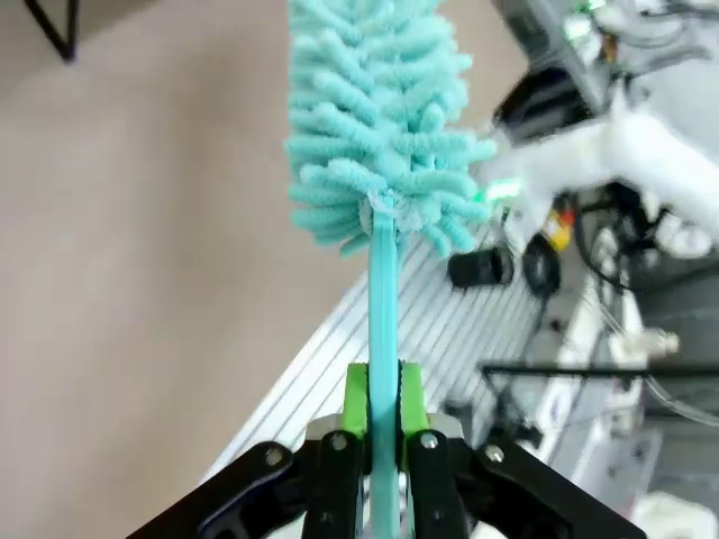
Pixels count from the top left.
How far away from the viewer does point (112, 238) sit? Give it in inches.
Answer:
12.4 inches
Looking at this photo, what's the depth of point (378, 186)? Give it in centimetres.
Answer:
11.8 centimetres
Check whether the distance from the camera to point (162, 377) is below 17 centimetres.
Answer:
no
